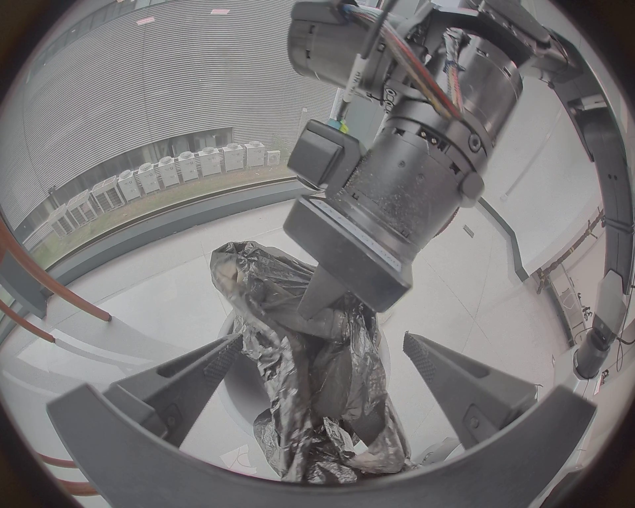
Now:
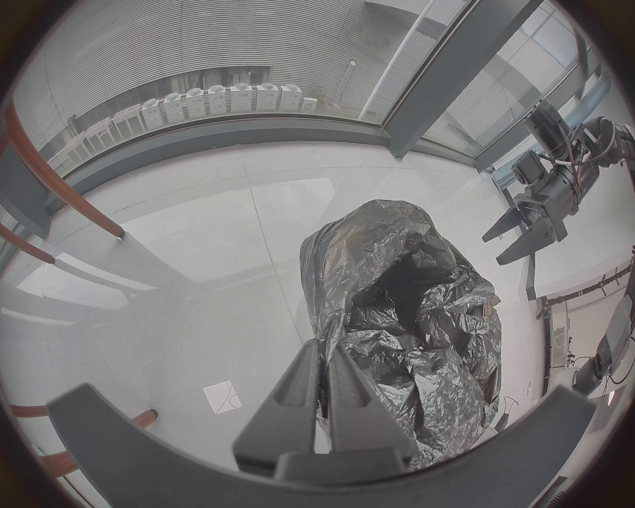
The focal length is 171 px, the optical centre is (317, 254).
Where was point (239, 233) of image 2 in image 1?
[203, 308]
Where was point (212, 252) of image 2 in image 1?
[182, 328]
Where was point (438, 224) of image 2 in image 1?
hidden
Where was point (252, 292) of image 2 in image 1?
hidden
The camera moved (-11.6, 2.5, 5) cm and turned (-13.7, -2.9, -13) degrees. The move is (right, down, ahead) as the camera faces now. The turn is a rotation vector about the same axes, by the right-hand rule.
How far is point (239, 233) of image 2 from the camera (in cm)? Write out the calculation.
Match in image 1: (203, 308)
Lens distortion: too large to triangulate
Depth by eye ≈ 36.3 cm
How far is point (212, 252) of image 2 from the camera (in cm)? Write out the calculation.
Match in image 1: (182, 328)
Lens distortion: too large to triangulate
Depth by eye ≈ 33.1 cm
